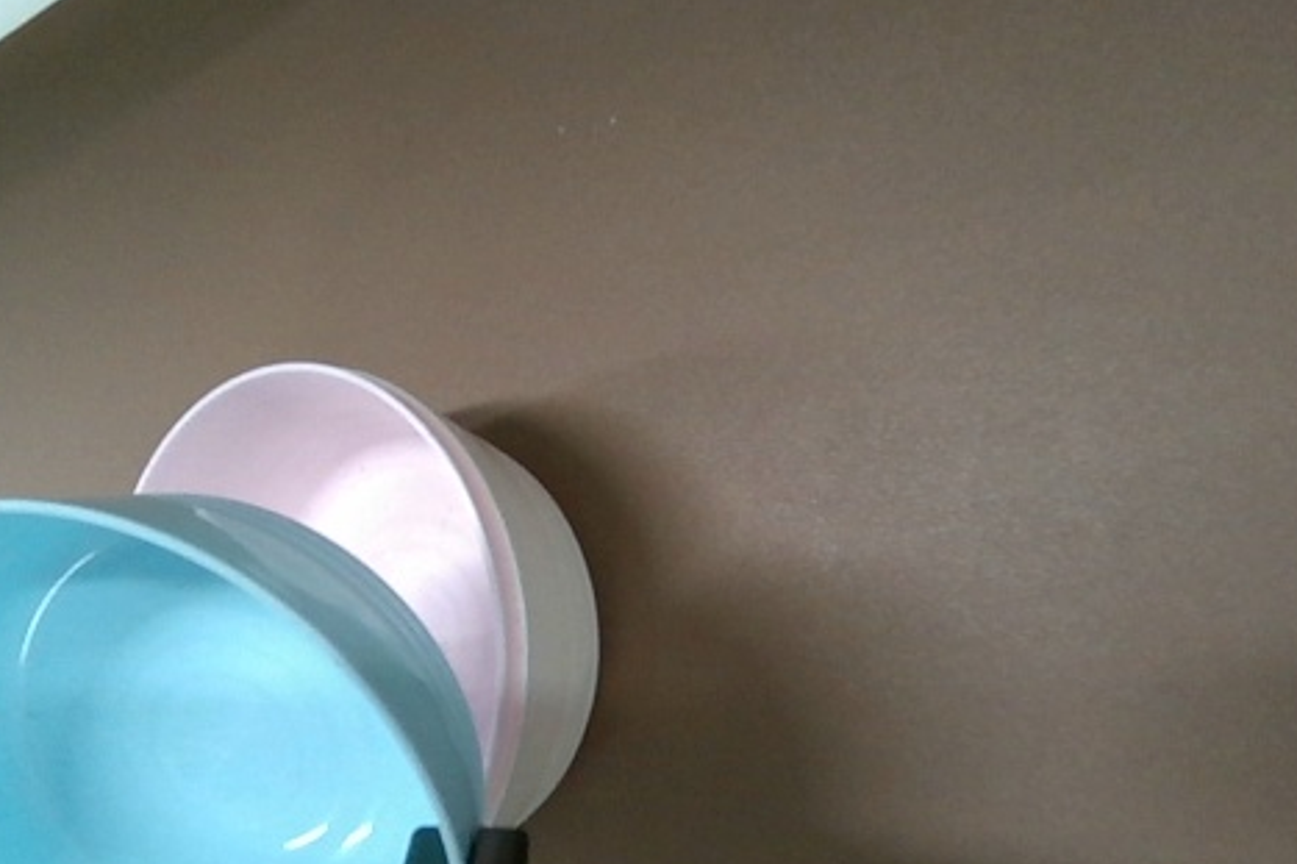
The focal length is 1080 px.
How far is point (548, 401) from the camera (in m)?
0.255
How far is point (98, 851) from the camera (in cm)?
19.5
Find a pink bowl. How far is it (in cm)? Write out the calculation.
Position in the image: (359, 487)
Opposite edges: (227, 381), (587, 724)
Size in pixels = sqrt((587 - 227)**2 + (724 - 381)**2) = 497 px
True size ~ 10.9 cm
Distance from the camera = focal length * true size / size in pixels = 1080 * 10.9 / 497 = 23.7 cm
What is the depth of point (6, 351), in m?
0.394
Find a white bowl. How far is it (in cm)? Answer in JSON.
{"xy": [559, 634], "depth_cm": 22.4}
